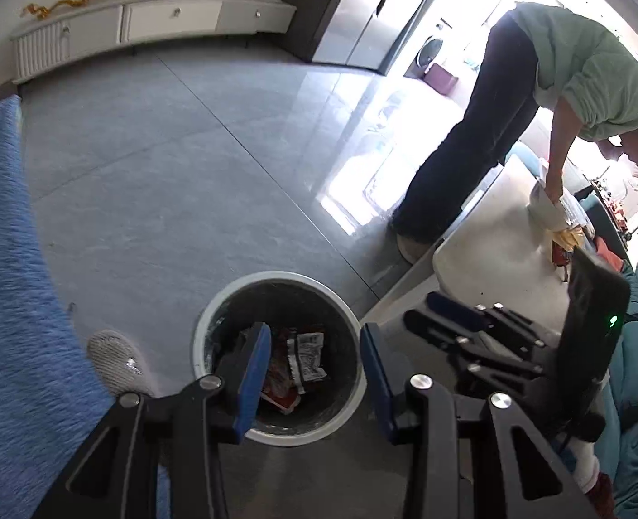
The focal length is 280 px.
Prompt: Estimate depth: pixel (534, 190). Tell me briefly.
Response: About 64.8cm.

Prompt: Could you estimate how far pixel (236, 342) is from the camera? Answer in a sentence.
Response: It's 45.9cm away.

Prompt: Pixel (458, 78) is how far from the camera? Answer in a sentence.
Response: Pixel (458, 78) sits about 263.7cm away.

Prompt: Depth of pixel (232, 224) from the viewer? Answer in a sentence.
Response: It's 72.7cm away.

Prompt: How distant is pixel (236, 342) from pixel (232, 224)? Answer in a sentence.
Response: They're about 37.0cm apart.

Prompt: I need to know which of pixel (370, 303) and pixel (214, 45) is farther from the camera. Answer in a sentence.
Response: Pixel (214, 45) is further.

Prompt: For this image, determine the depth of pixel (159, 147). Answer in a sentence.
Response: Pixel (159, 147) sits about 76.1cm away.

